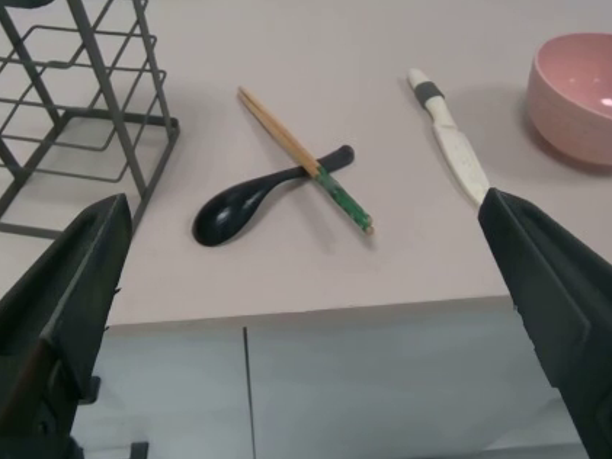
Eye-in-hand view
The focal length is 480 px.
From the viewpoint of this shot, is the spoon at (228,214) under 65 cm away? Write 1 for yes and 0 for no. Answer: 1
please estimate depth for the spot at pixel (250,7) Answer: 64.1 cm
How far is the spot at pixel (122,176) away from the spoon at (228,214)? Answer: 11.5 cm
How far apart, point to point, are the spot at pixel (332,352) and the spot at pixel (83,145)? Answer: 30.1 cm
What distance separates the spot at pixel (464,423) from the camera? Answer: 72.0 cm
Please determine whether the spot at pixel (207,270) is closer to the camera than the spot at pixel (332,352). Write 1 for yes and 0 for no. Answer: 1
